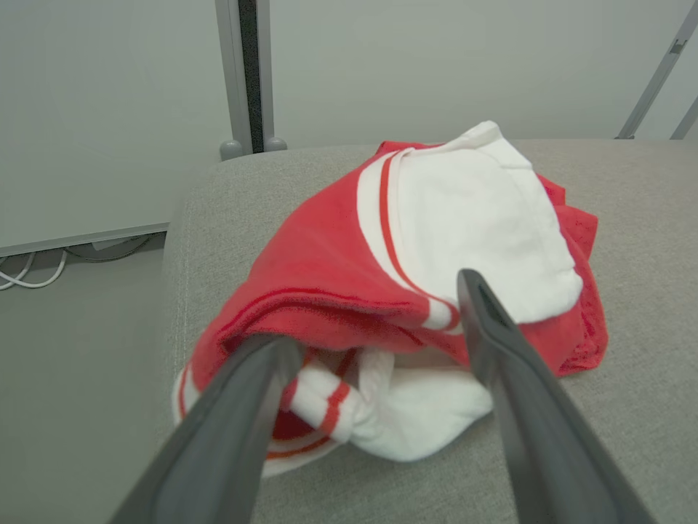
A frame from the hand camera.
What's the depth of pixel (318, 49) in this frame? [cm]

Approximately 59.1 centimeters

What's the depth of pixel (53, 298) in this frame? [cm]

Approximately 67.5 centimeters

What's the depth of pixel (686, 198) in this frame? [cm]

Approximately 37.5 centimeters

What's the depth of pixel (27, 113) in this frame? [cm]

Approximately 53.3 centimeters

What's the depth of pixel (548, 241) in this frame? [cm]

Approximately 16.9 centimeters

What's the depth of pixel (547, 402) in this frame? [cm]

Approximately 6.2 centimeters

